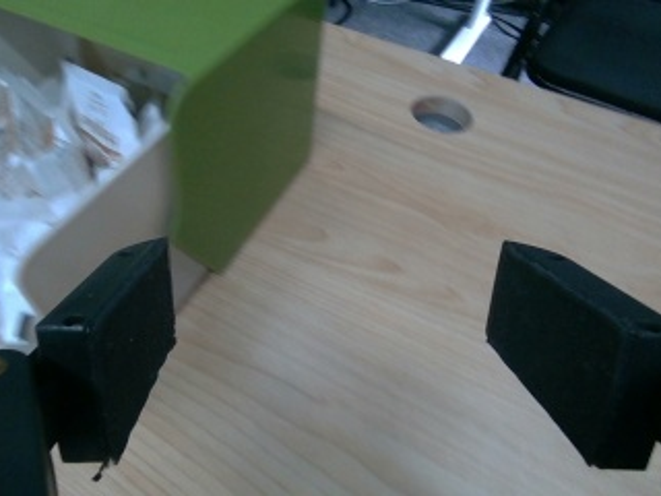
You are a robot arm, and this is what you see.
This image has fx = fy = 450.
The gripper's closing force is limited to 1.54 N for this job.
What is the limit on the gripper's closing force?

1.54 N

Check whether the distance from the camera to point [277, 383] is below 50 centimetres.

Yep

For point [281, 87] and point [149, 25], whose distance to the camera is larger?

Point [281, 87]

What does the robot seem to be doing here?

Unclear; gripper open near a container

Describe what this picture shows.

Two black gripper fingers are spread apart over a light wood-grain desk, with a green and white container holding small packets on the left and a round hole in the desktop near the back.

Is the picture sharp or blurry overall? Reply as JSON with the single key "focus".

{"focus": "blurry"}

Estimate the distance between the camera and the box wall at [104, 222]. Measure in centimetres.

15.1 centimetres

